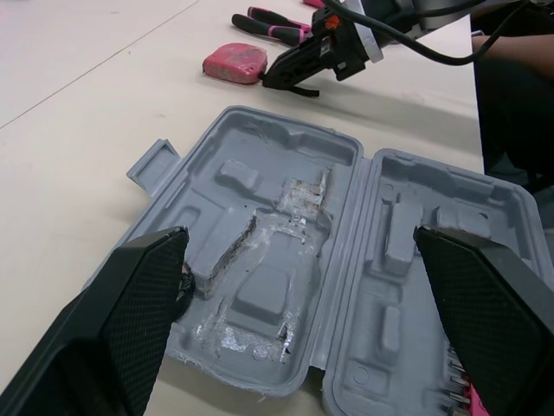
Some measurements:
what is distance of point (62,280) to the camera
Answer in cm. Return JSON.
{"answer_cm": 19.5}
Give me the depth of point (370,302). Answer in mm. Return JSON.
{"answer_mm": 191}
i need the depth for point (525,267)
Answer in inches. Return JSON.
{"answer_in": 2.7}
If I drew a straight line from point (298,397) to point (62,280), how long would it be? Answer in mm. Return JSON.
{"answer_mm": 146}
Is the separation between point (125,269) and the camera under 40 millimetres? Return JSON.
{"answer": false}
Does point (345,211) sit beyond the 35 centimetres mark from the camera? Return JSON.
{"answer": false}
